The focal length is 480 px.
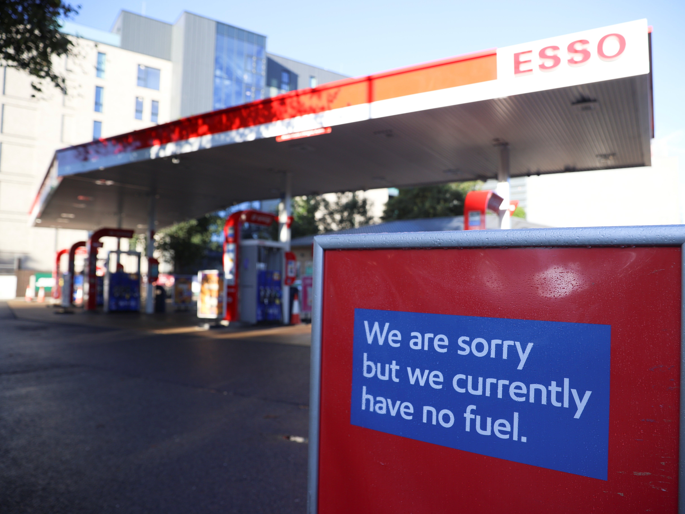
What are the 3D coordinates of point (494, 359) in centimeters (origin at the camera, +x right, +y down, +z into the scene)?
(34, 23, 109)

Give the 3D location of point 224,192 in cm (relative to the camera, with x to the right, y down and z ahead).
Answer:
(-486, -265, 1992)

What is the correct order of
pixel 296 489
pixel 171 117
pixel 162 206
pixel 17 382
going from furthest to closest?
pixel 171 117
pixel 162 206
pixel 17 382
pixel 296 489

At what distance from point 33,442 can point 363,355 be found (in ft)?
14.2

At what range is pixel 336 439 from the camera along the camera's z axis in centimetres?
130

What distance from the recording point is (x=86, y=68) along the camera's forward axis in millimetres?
40282

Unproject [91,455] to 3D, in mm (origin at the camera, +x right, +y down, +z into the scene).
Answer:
(-2078, 1640, 4004)

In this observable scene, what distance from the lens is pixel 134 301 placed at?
20.5 metres

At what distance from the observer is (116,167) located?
15110 mm

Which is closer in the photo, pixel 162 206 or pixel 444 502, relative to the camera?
pixel 444 502

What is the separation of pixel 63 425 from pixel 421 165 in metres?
12.0

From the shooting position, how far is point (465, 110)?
952 cm

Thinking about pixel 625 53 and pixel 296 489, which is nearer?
pixel 296 489

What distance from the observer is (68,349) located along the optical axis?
382 inches

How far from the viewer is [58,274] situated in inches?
1033

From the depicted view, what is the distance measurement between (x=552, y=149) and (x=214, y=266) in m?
37.9

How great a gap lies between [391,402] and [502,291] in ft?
1.31

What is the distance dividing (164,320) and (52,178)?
6.84 meters

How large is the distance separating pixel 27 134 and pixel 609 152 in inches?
1649

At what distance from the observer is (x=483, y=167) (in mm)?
14562

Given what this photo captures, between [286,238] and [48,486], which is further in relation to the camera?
[286,238]

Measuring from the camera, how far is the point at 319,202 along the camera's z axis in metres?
35.2

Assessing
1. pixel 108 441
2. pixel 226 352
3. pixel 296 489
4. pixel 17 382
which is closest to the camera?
pixel 296 489
